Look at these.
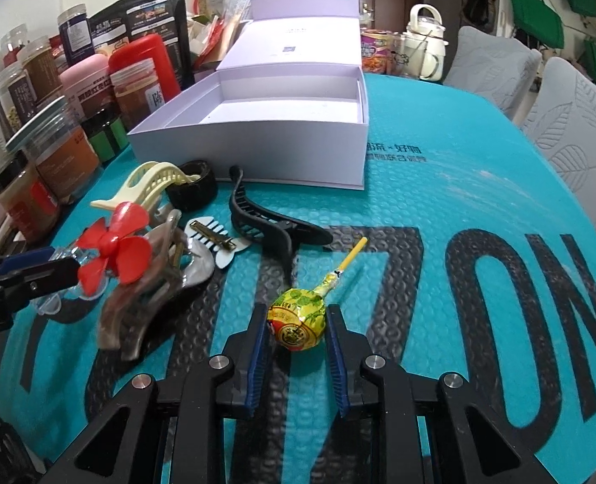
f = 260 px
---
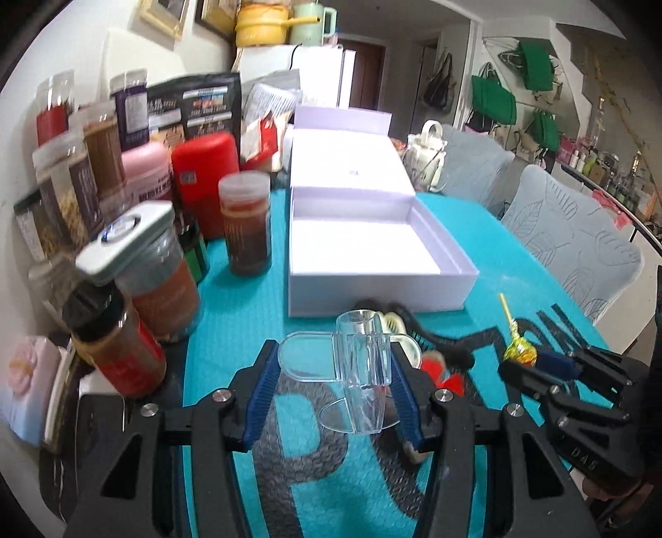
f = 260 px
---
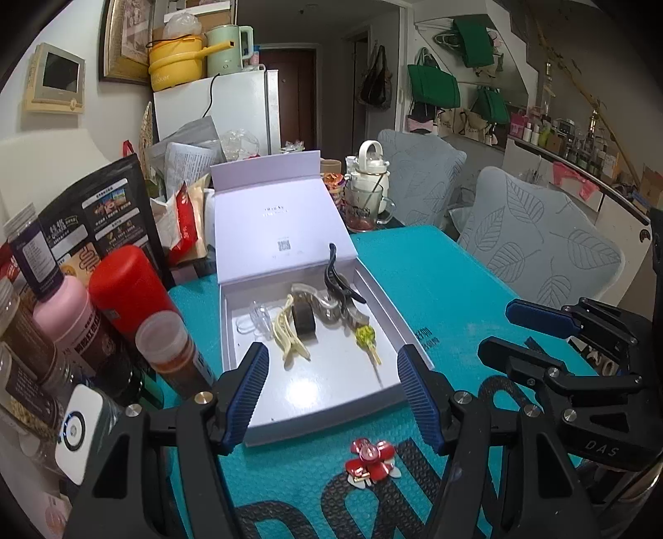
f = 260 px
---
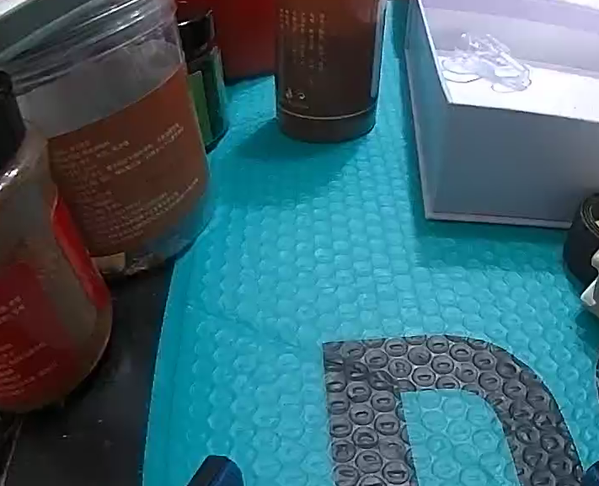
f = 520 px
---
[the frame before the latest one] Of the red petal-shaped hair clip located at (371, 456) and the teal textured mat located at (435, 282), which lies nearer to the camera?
The red petal-shaped hair clip

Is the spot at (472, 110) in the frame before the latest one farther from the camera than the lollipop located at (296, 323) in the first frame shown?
Yes

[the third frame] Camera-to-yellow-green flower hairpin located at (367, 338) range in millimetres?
326 mm

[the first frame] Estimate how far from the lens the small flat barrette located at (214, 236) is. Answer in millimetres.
174 mm

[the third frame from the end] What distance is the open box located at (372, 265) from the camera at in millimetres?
349 mm

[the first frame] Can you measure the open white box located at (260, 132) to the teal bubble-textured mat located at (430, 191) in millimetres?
149 mm

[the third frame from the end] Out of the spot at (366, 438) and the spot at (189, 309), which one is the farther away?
The spot at (189, 309)

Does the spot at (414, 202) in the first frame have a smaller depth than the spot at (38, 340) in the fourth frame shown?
No

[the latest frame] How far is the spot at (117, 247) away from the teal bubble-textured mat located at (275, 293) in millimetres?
69 mm

